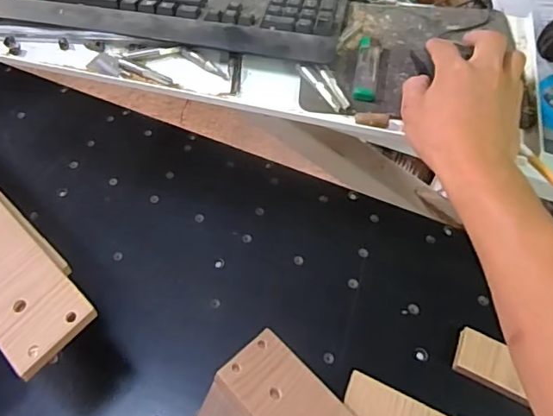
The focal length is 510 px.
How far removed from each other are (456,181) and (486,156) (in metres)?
0.03

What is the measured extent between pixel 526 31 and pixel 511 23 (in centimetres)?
1.9

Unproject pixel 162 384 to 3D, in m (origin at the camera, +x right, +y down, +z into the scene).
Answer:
(-0.133, 0.194, 0.589)

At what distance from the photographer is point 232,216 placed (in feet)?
2.31

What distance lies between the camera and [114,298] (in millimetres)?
628

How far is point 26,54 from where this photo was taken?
552 mm

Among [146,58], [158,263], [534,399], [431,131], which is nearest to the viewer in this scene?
[534,399]

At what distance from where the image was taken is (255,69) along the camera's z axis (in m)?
0.55

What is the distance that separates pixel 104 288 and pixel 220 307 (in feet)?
0.48

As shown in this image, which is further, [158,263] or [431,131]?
[158,263]

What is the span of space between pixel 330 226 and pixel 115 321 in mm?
301

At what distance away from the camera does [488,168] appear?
42.5cm

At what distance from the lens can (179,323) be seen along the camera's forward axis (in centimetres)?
62.2

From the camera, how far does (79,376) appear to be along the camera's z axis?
585mm

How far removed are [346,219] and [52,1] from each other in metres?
0.47

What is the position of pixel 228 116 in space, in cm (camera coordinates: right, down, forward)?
(-21.2, -38.7, 209.6)

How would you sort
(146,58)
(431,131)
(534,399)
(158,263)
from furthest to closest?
(158,263) → (146,58) → (431,131) → (534,399)

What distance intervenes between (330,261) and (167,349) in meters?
0.23

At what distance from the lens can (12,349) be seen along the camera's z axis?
43.4 centimetres

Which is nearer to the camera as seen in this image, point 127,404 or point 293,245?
point 127,404

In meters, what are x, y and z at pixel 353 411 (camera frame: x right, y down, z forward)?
(0.071, 0.202, 0.578)

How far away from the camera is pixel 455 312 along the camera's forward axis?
2.159 feet
